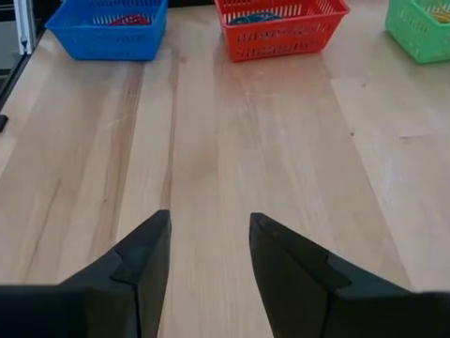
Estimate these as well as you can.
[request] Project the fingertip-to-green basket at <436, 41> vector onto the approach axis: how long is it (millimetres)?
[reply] 278 mm
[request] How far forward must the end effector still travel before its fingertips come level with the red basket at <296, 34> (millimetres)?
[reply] 315 mm
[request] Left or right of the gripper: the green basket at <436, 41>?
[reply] right
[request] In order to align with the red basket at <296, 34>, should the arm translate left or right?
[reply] right
